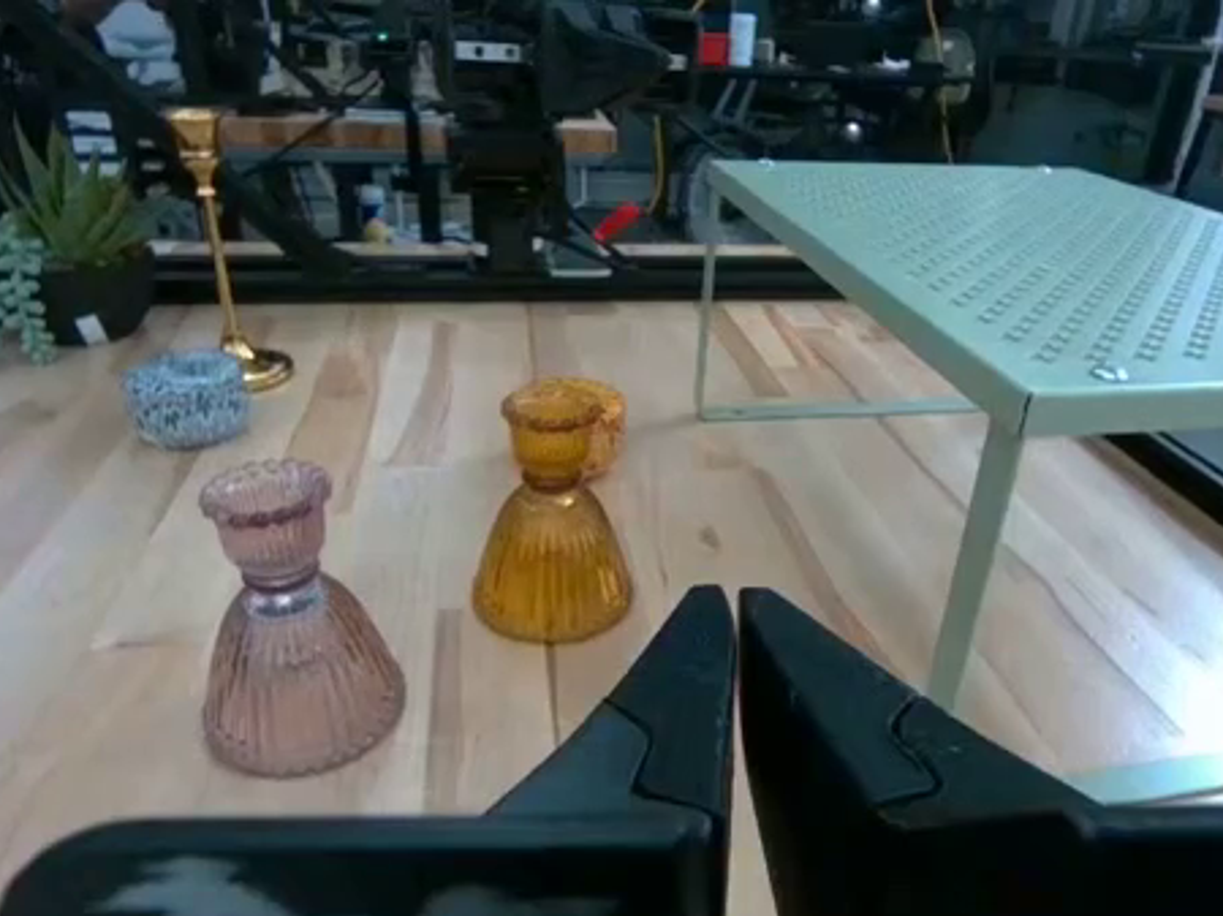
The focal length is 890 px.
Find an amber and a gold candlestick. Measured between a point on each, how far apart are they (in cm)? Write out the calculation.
Amber: pixel (553, 588), depth ≈ 36.0 cm
Gold candlestick: pixel (270, 368), depth ≈ 57.3 cm
Difference in the image plane ≈ 24.3 cm
Depth difference = 57.3 − 36.0 = 21.3 cm
Distance = √(difference in the image plane² + depth difference²) = √(24.3² + 21.3²) = 32.3 cm
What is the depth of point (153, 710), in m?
0.315
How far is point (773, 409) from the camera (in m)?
0.575
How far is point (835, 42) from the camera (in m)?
4.852
